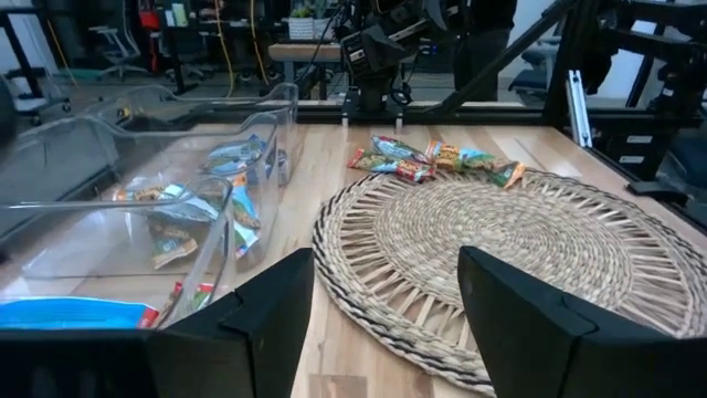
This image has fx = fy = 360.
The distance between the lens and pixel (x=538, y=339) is 6.8 centimeters.
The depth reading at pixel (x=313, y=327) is 27.8 centimeters.
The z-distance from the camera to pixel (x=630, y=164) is 73.4 centimeters.
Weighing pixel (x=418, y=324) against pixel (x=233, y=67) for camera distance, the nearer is pixel (x=418, y=324).
